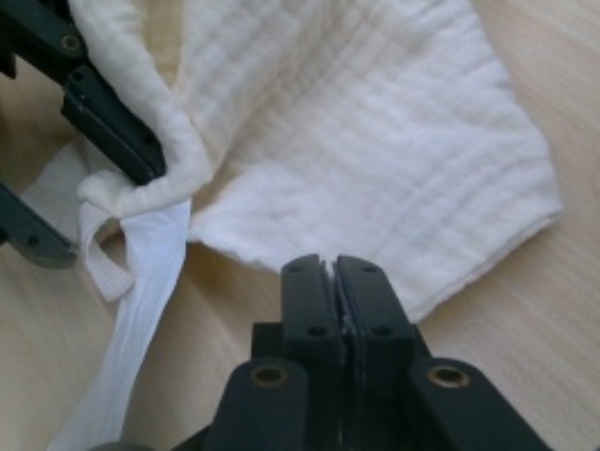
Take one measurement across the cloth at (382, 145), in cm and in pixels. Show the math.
Physical size ≈ 12.2 cm
Edge pixels: (114, 86), (556, 184)
Size in the image = √((556 - 114)² + (184 - 86)²) = 453 px
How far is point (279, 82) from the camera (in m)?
0.163
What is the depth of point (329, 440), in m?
0.079
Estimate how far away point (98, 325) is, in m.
0.149
